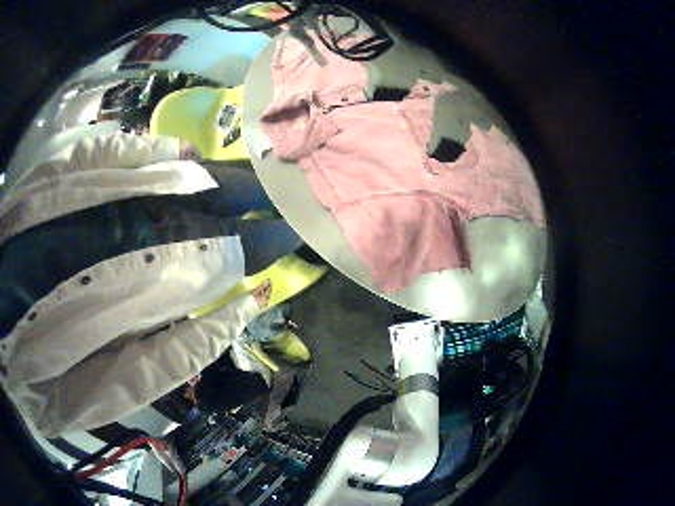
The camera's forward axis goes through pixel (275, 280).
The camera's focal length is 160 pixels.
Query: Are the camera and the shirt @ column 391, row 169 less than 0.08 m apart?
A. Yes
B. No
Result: B
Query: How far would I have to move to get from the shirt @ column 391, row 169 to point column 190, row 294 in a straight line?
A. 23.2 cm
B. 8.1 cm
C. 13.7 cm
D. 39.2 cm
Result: D
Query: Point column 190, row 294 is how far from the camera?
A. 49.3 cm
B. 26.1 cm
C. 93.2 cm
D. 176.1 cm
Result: B
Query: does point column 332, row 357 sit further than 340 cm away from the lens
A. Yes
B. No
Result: B
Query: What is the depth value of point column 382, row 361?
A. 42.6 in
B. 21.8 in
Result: A
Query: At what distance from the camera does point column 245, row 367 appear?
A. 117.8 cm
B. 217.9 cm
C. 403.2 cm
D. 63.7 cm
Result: A
